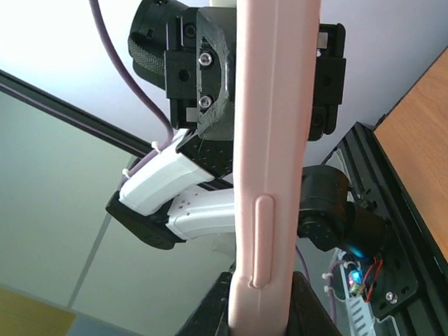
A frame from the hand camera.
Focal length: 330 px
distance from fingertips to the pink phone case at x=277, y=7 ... 2.9 inches.
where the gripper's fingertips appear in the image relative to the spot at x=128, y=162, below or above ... Below.
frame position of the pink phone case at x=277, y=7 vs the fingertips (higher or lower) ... Higher.
